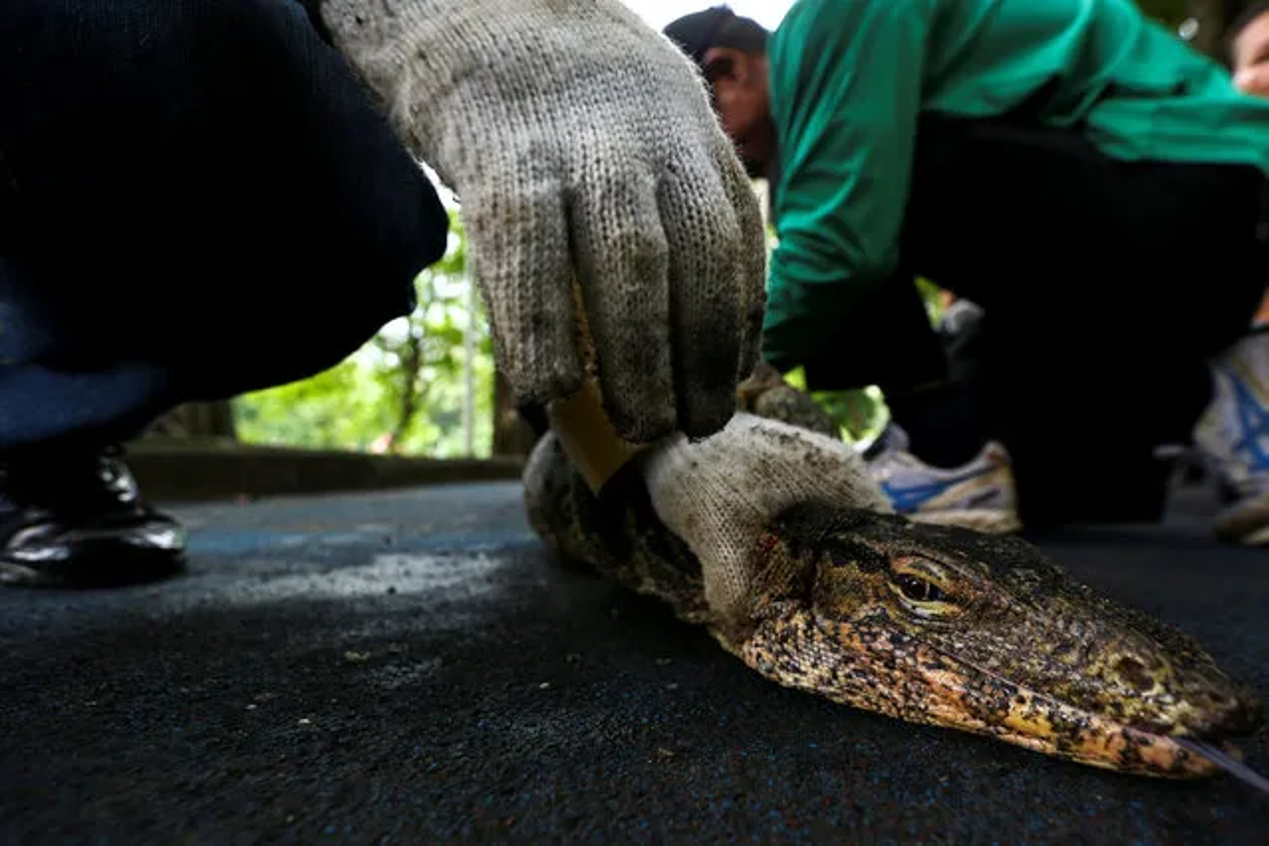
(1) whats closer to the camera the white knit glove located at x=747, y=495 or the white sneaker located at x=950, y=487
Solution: In the depth comparison of the white knit glove located at x=747, y=495 and the white sneaker located at x=950, y=487, the closer one is the white knit glove.
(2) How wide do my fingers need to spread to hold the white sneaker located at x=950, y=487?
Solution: The real-world width of the white sneaker located at x=950, y=487 is close to 9.2 centimetres.
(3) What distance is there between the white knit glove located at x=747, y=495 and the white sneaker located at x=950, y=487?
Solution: Measured point to point, the white knit glove located at x=747, y=495 and the white sneaker located at x=950, y=487 are 46.3 centimetres apart.
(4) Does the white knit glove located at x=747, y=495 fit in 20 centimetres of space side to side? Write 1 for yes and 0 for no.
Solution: 1
